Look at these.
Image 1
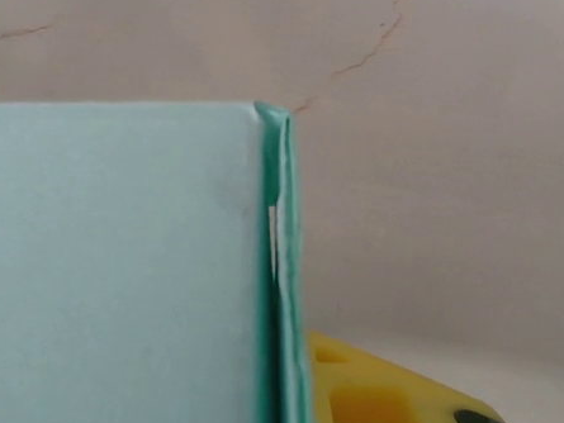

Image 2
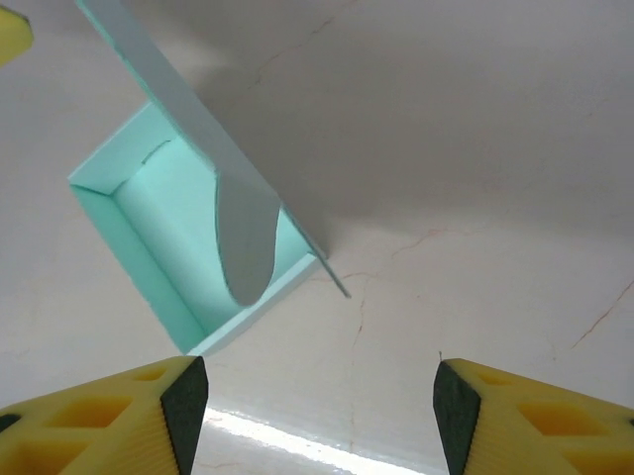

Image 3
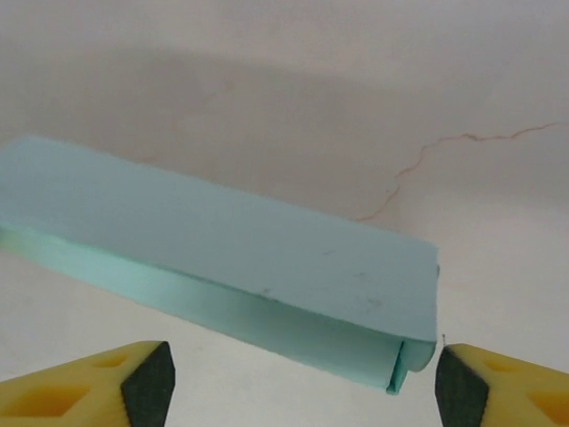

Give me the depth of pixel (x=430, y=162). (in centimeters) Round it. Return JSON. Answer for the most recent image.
{"answer_cm": 23}

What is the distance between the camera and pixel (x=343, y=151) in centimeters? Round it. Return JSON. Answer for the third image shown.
{"answer_cm": 24}

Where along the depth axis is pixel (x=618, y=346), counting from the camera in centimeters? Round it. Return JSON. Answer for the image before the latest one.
{"answer_cm": 22}

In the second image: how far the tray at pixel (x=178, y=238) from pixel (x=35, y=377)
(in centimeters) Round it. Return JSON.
{"answer_cm": 16}

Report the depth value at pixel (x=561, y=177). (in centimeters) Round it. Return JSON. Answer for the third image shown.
{"answer_cm": 22}

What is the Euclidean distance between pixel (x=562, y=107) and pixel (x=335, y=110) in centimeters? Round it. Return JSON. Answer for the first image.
{"answer_cm": 7}

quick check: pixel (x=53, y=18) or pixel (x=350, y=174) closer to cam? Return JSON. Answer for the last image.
{"answer": "pixel (x=350, y=174)"}

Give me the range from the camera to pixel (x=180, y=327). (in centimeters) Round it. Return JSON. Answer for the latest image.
{"answer_cm": 23}

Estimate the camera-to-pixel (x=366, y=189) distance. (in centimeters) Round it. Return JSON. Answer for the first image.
{"answer_cm": 17}

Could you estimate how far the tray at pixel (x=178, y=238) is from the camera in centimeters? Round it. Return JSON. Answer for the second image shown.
{"answer_cm": 28}

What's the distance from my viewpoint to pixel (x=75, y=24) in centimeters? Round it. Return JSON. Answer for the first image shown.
{"answer_cm": 21}

